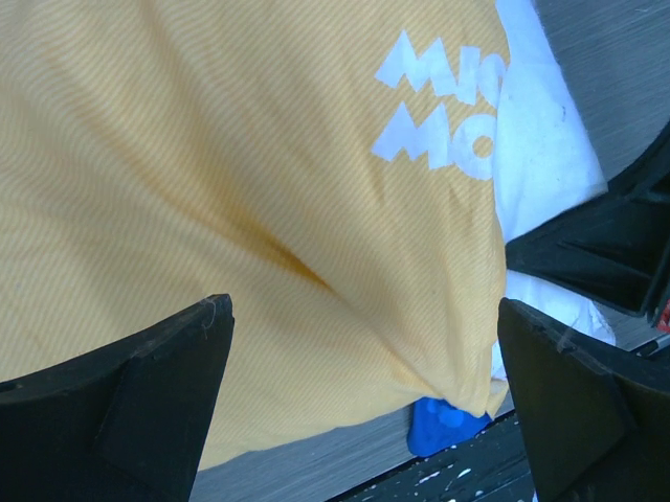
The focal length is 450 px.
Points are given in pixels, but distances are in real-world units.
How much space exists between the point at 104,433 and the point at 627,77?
1.506 feet

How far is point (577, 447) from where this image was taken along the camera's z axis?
0.293ft

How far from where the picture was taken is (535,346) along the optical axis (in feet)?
0.369

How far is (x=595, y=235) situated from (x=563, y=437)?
15.8cm

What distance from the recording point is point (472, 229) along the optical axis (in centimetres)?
17.6

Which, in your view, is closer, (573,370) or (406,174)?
(573,370)

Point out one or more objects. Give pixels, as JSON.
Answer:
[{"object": "pillow", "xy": [545, 136]}, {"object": "orange-yellow fabric", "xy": [190, 178]}]

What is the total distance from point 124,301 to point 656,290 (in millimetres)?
242

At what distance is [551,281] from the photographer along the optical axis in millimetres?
238

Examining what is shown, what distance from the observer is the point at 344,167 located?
169 mm

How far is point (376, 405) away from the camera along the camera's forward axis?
213 mm

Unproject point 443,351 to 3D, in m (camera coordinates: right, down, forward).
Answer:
(0.048, 0.044, 0.194)

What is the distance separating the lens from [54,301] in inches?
7.32

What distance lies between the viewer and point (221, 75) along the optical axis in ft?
0.540

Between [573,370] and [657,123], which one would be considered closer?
[573,370]

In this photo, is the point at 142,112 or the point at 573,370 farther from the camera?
the point at 142,112

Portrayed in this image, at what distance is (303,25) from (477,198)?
0.090 metres

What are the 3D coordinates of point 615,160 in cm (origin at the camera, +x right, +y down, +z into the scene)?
(25.2, -8.2, 38.6)
